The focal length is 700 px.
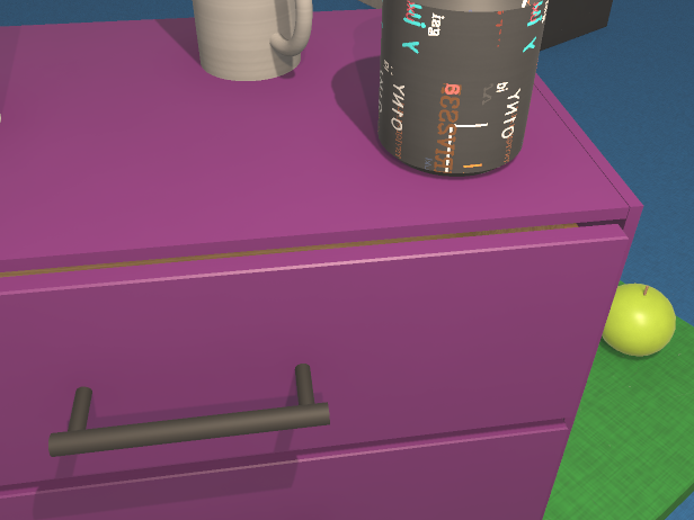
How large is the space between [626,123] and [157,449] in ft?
7.26

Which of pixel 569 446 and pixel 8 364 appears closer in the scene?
pixel 8 364

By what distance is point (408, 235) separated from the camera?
33.5 centimetres

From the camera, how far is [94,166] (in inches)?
14.57

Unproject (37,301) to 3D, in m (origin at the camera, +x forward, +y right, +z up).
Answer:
(0.314, -0.137, -0.018)

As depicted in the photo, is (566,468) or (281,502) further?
(566,468)

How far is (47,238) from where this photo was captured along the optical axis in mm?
323

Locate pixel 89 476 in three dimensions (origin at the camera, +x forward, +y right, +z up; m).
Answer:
(0.411, -0.148, -0.124)

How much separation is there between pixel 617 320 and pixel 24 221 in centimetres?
51.6

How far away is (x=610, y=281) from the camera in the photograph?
1.175 feet

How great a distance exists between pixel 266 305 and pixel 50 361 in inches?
4.21

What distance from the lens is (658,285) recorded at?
66.06 inches

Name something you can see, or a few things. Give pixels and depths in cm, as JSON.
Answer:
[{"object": "jar", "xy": [461, 43], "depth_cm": 31.1}]

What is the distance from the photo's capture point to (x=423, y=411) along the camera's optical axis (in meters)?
0.41

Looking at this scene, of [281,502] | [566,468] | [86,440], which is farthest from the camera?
[566,468]

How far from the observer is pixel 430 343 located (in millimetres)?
369

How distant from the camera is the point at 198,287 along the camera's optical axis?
0.32m

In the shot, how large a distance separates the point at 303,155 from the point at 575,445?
37.8 centimetres
